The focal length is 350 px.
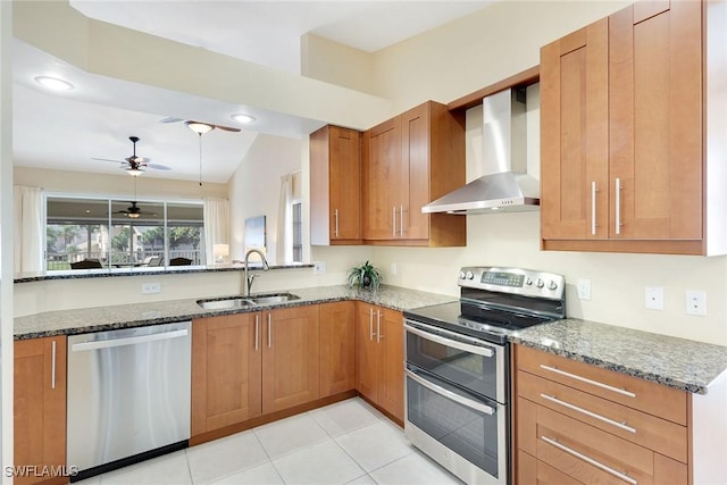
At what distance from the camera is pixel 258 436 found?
248 cm

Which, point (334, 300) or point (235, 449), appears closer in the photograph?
point (235, 449)

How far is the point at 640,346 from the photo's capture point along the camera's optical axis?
1.57 m

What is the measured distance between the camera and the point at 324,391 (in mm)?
2834

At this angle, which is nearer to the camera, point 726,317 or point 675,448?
point 675,448

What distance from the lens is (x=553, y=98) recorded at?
1828mm

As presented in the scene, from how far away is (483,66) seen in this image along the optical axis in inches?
102

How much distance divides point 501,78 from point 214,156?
6.17 meters

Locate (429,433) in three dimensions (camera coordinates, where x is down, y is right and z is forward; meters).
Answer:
(1.17, 0.41, 2.15)

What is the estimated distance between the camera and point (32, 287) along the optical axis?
219 cm

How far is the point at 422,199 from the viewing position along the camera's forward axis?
2643 mm

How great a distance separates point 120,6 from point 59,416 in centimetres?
289

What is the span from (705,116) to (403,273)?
2.32 metres

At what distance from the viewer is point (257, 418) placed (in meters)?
2.59

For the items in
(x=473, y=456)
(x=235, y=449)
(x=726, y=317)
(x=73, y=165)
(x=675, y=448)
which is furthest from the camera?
(x=73, y=165)

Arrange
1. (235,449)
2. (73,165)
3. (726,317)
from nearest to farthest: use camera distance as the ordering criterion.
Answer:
1. (726,317)
2. (235,449)
3. (73,165)

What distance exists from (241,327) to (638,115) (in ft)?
8.26

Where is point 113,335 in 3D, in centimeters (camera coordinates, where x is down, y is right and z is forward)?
(54, -145, 205)

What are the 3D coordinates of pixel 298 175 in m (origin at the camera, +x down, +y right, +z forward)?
(-0.99, -0.96, 5.20)

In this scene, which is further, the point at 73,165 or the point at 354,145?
the point at 73,165

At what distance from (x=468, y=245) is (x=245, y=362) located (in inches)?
73.0

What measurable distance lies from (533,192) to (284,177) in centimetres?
416

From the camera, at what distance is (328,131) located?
122 inches
